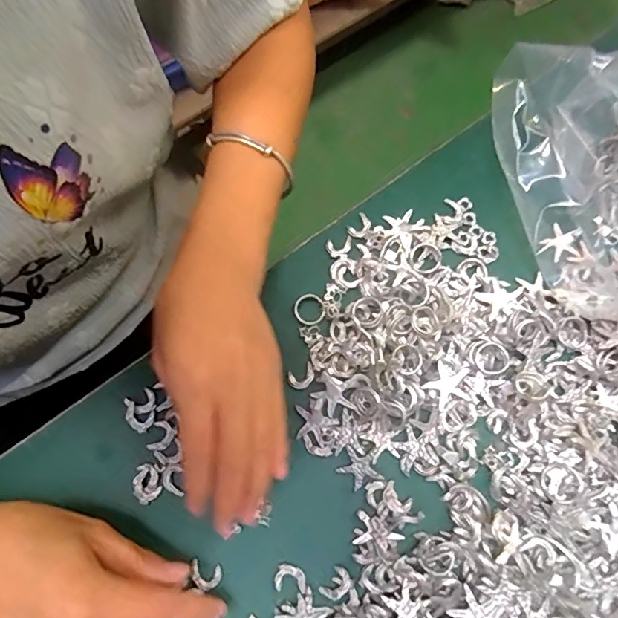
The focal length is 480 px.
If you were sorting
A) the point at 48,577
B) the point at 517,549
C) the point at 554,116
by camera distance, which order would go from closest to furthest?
the point at 48,577 → the point at 517,549 → the point at 554,116

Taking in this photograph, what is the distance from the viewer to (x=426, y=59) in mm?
1202

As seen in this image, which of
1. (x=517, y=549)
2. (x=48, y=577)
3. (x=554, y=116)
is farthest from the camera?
(x=554, y=116)

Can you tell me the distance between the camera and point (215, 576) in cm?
27.8

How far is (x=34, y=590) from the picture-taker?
0.703 feet

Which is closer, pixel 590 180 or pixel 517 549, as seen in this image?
pixel 517 549

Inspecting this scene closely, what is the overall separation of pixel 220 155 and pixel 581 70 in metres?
0.218

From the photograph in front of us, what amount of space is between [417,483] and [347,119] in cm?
115.5

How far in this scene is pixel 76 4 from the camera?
0.712ft

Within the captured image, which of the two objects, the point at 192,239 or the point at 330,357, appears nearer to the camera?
the point at 192,239

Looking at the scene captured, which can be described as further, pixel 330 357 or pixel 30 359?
pixel 30 359

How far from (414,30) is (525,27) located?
286 mm

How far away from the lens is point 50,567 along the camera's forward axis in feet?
0.717

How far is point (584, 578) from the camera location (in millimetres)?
264

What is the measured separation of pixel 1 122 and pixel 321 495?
0.254 metres

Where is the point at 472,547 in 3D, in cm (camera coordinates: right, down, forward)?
(9.4, 13.7, 27.4)

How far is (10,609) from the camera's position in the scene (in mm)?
215

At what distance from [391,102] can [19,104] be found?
1171mm

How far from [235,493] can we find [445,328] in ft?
0.548

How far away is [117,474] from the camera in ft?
0.963

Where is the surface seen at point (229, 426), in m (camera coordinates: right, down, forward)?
(-0.039, 0.058, 0.236)

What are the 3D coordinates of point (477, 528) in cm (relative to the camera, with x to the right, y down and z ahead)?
(9.8, 12.7, 27.5)

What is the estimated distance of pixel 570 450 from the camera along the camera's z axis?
0.289m
